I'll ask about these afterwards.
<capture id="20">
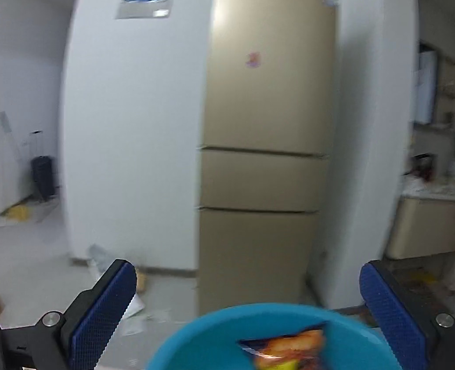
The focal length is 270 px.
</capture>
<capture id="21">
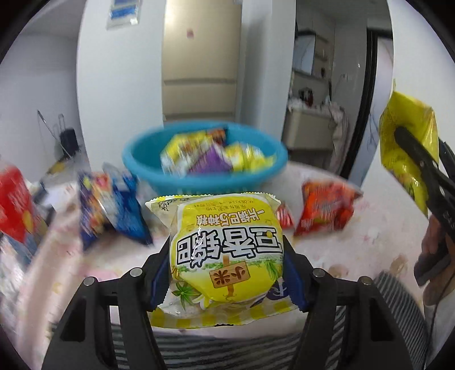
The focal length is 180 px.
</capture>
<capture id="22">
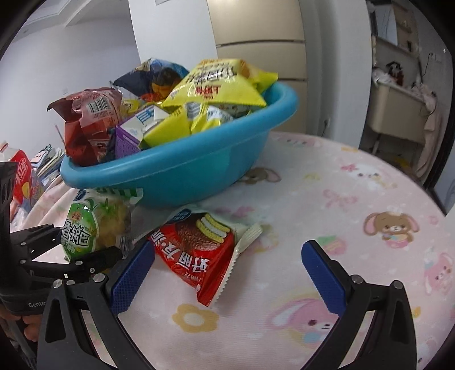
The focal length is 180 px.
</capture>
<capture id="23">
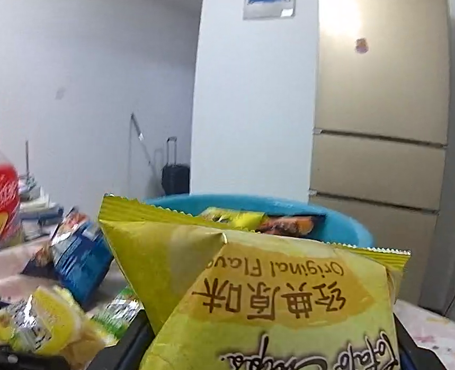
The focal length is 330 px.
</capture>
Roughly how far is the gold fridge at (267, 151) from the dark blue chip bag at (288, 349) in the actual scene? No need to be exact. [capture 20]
Looks like 81 cm.
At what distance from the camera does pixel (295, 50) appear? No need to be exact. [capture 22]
69 cm.
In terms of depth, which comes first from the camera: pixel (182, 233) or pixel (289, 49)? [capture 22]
Closer: pixel (182, 233)
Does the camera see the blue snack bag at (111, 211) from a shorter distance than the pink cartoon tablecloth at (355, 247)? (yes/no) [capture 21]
yes
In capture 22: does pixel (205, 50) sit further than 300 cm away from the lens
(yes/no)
no
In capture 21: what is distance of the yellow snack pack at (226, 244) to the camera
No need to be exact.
Close to 8 cm.
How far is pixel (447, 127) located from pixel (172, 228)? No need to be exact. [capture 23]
Just about 119 cm.
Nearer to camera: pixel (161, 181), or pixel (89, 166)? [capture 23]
Pixel (89, 166) is in front.
